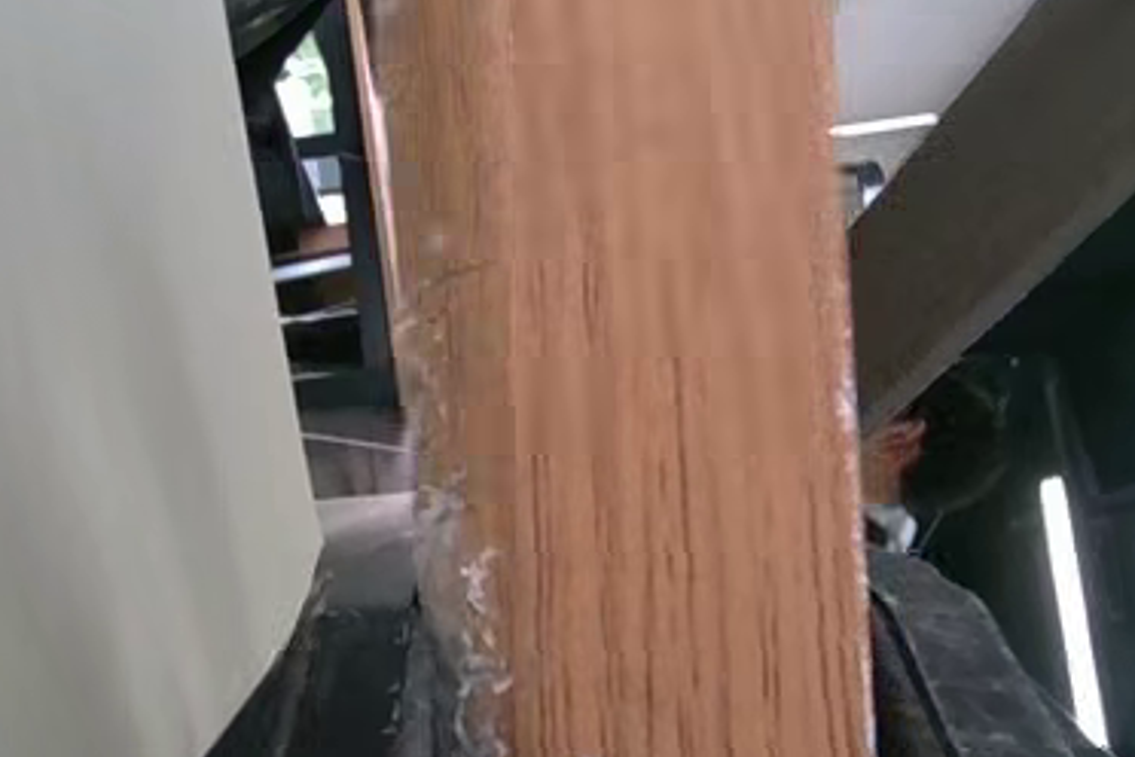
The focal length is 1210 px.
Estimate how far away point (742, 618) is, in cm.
6.6
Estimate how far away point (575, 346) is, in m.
0.066
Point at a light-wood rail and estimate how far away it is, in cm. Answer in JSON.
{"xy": [639, 538], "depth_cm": 6.6}
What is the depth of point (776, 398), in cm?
6.6
